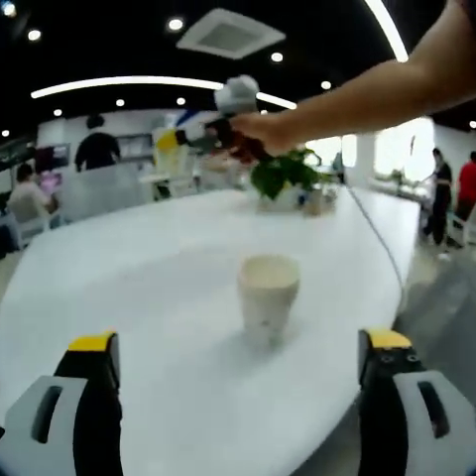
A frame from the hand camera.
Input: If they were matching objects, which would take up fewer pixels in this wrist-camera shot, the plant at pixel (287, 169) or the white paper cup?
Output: the plant
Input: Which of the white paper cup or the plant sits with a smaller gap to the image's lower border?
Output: the white paper cup
